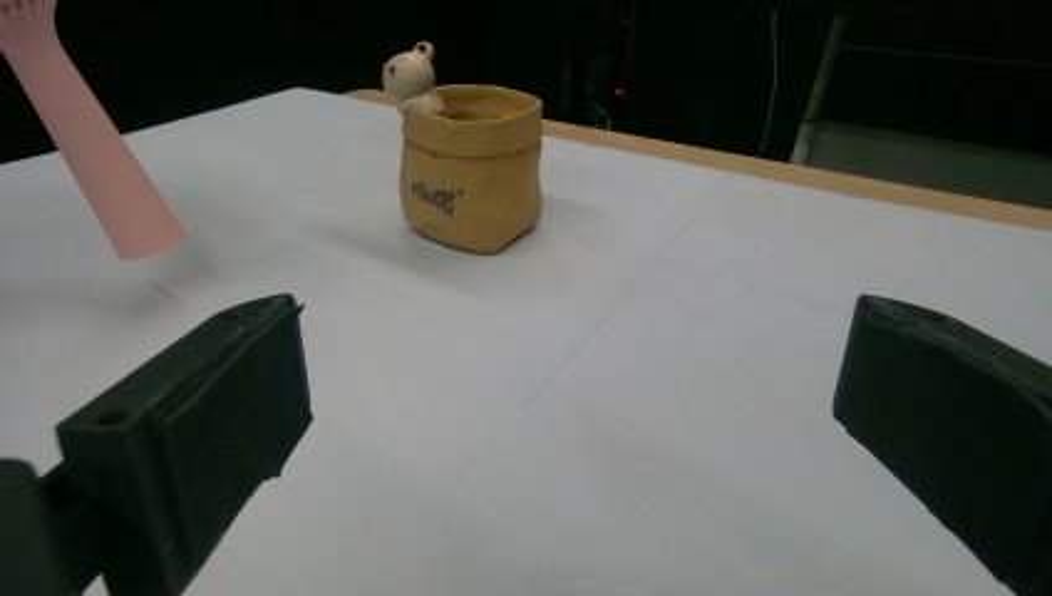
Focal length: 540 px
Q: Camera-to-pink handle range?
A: around 25.2 centimeters
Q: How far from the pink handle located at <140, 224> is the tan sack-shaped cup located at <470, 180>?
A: around 15.8 centimeters
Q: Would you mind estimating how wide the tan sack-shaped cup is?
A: around 7.6 centimeters
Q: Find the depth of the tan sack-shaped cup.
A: around 28.5 centimeters
